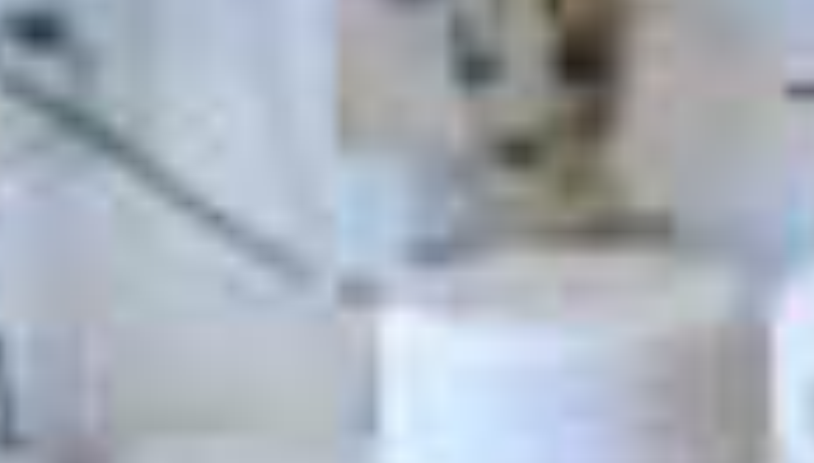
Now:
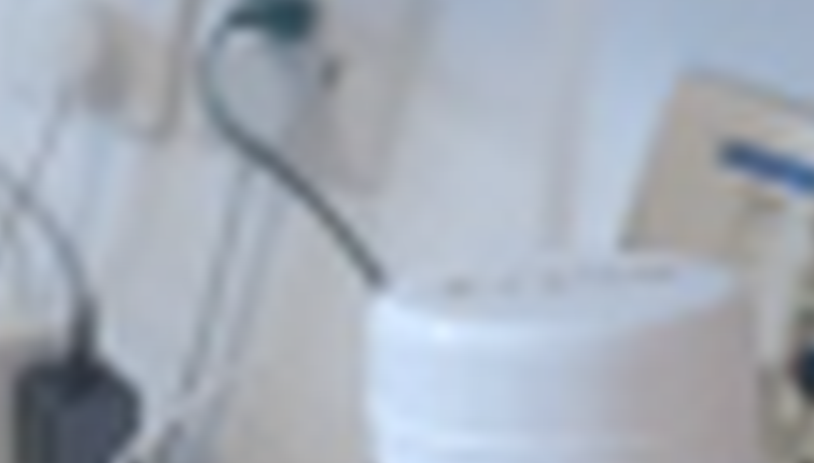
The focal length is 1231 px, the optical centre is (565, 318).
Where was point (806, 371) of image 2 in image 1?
[469, 66]
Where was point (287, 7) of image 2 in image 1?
[42, 21]
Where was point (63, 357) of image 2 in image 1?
out of view
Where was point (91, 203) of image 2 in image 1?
out of view
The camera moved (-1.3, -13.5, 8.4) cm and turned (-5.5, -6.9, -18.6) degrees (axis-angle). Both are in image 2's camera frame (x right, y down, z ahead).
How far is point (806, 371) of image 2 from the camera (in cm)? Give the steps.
Same point in image 1: (469, 66)
Lens distortion: small
With the camera's turn undone = (469, 66) rotated by (5.5, 6.9, 18.6) degrees = (722, -53)
Disparity in y = -53 - 371 = -424 px
Pixels from centre = -53 - 318 = -371 px
Depth = (focal length · move down - pixels from centre · move ahead) / disparity = (1231 · (-13.5) - (-371) · 8.4) / (-424) = (-16618.5 - (-3116.4)) / (-424) = -13502.1 / (-424) = 31.8 cm
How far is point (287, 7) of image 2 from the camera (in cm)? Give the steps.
Same point in image 1: (42, 21)
Lens distortion: too large to triangulate
Depth ≈ 43.7 cm
